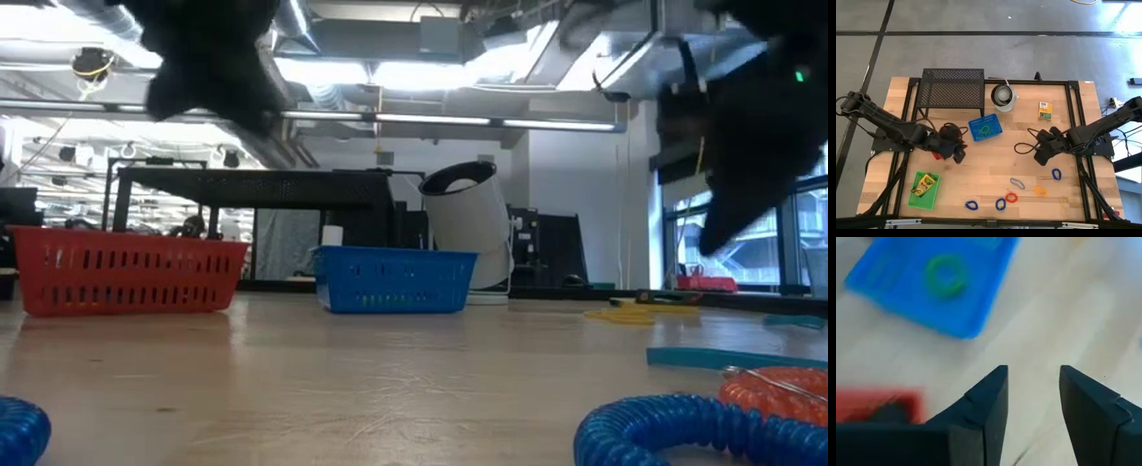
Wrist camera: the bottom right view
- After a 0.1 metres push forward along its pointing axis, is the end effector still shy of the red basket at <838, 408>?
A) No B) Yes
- A) No
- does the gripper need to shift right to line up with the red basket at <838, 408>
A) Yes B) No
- B) No
